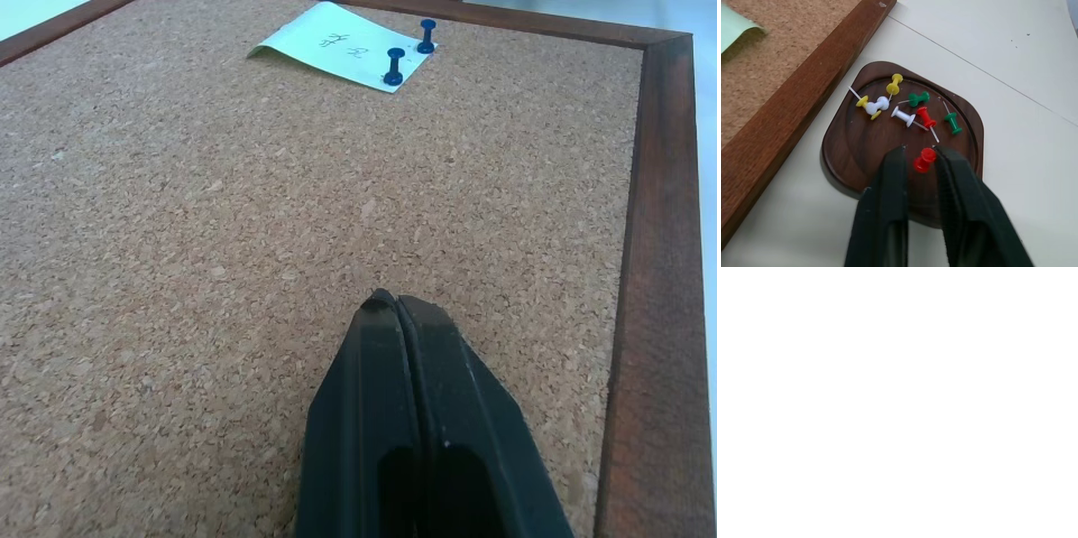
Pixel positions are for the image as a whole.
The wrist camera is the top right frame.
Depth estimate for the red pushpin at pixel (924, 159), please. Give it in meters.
About 0.100 m

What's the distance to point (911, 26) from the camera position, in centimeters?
About 18.0 cm

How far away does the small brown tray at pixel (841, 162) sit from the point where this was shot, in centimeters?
About 10.2 cm

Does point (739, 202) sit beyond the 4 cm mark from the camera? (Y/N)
Y

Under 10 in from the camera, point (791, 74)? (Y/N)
Y

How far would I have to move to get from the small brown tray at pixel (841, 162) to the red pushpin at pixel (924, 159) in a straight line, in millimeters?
About 38 mm

